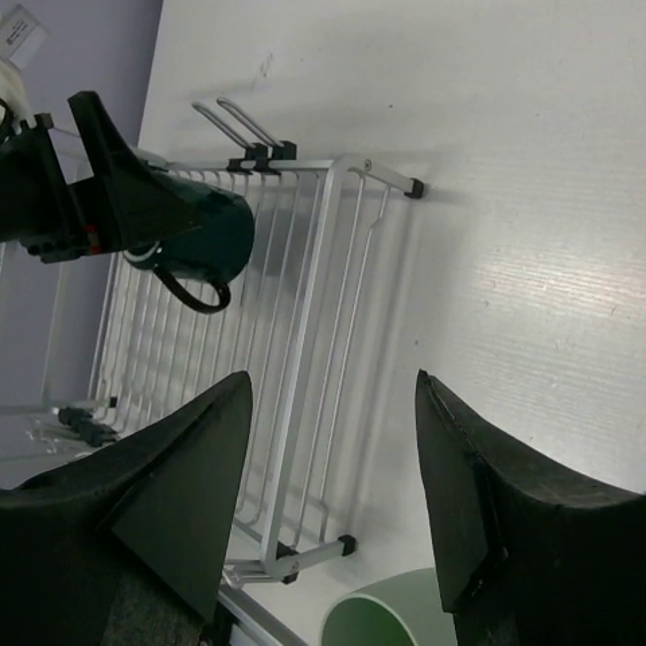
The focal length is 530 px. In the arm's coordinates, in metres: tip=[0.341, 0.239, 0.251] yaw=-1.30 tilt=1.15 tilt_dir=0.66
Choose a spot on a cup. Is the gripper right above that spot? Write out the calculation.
Cup: at (397, 611)
Spot straight below the gripper: (591, 389)
Gap right in the picture ≈ -0.076 m
Gap up in the picture ≈ -0.119 m
Picture right, in the arm's axes = (cos(yaw), sin(yaw)) = (cos(-1.30), sin(-1.30)) = (0.267, -0.964)
Picture up, in the arm's axes = (-sin(yaw), cos(yaw)) = (0.964, 0.267)
Move = gap right × picture right + gap up × picture up = -0.076 × (0.267, -0.964) + (-0.119) × (0.964, 0.267) = (-0.135, 0.041) m
New position = tip + move = (0.341, 0.239) + (-0.135, 0.041) = (0.206, 0.280) m
Length of the move = √((-0.135)² + 0.041²) = 0.141 m
Lined up (within 0.02 m)? 0.141 ≥ 0.02, so no
